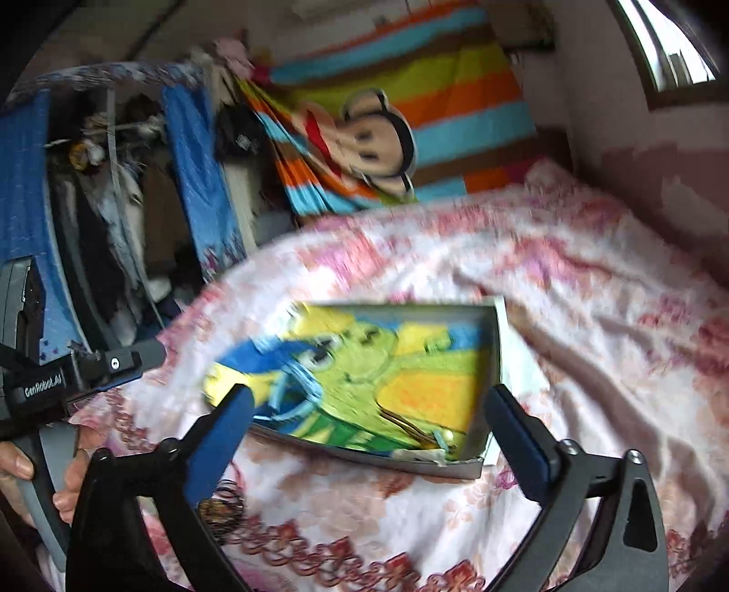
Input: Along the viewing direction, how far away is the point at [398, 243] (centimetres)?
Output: approx. 90.1 centimetres
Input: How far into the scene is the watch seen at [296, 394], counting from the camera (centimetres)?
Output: approx. 29.5 centimetres
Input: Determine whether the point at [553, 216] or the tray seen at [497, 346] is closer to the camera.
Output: the tray seen at [497, 346]
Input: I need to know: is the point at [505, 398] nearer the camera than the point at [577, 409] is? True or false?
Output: true
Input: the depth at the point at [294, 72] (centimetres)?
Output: approx. 119.0 centimetres
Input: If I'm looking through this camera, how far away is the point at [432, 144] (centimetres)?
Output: approx. 133.4 centimetres
